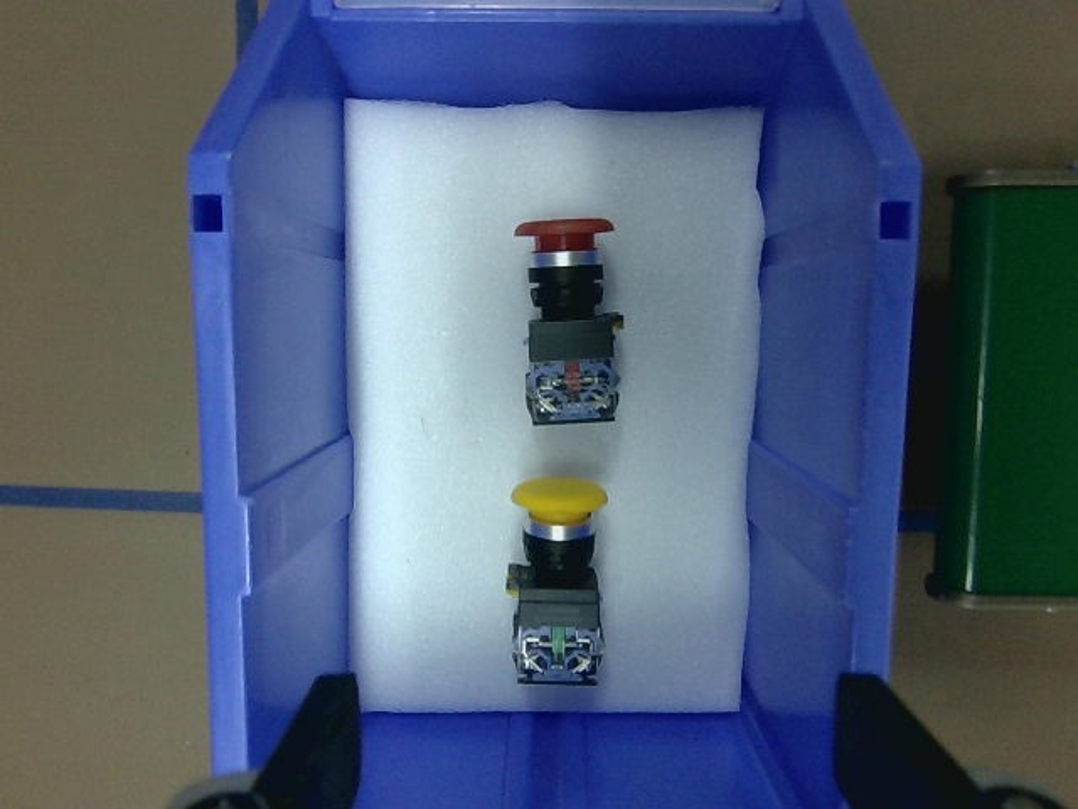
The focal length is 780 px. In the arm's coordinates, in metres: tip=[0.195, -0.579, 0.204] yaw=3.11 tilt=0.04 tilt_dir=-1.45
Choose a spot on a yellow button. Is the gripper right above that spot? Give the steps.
Yellow button: pixel (556, 501)
Spot straight below the gripper: (581, 529)
Gap right in the image ≈ -0.009 m
Gap up in the image ≈ 0.011 m
Image right, in the arm's axes = (cos(yaw), sin(yaw)) = (cos(3.11), sin(3.11)) = (-1.000, 0.032)
Image up, in the arm's axes = (-sin(yaw), cos(yaw)) = (-0.032, -1.000)
Move = gap right · image right + gap up · image up = -0.009 · (-1.000, 0.032) + 0.011 · (-0.032, -1.000) = (0.009, -0.011) m
Goal = tip + move = (0.195, -0.579) + (0.009, -0.011) = (0.204, -0.590) m
Distance to move = √(0.009² + (-0.011)²) = 0.014 m
Lined up (within 0.02 m)? 0.014 < 0.02, so yes
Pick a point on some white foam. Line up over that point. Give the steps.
White foam: pixel (443, 177)
Spot straight below the gripper: (581, 529)
Gap right in the image ≈ -0.052 m
Gap up in the image ≈ 0.141 m
Image right, in the arm's axes = (cos(yaw), sin(yaw)) = (cos(3.11), sin(3.11)) = (-1.000, 0.032)
Image up, in the arm's axes = (-sin(yaw), cos(yaw)) = (-0.032, -1.000)
Move = gap right · image right + gap up · image up = -0.052 · (-1.000, 0.032) + 0.141 · (-0.032, -1.000) = (0.047, -0.143) m
Goal = tip + move = (0.195, -0.579) + (0.047, -0.143) = (0.242, -0.722) m
Distance to move = √(0.047² + (-0.143)²) = 0.151 m
Lined up before moving (within 0.02 m)? 0.151 ≥ 0.02, so no
